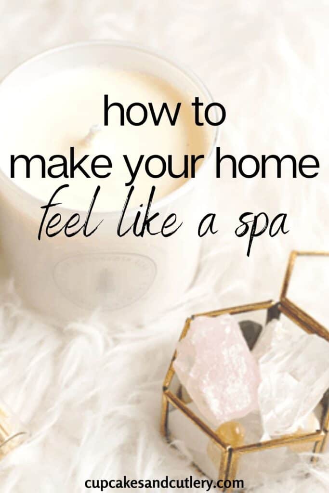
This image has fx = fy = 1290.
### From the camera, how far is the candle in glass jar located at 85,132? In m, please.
0.482 metres, roughly.

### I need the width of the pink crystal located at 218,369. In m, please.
I'd say 0.028 metres.

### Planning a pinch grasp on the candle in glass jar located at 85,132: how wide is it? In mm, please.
75 millimetres

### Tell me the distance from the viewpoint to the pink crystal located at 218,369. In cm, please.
Estimated at 47.3 centimetres.

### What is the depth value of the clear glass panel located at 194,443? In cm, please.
Roughly 49.0 centimetres.

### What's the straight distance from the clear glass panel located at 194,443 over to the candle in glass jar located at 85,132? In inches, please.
Around 4.9 inches.

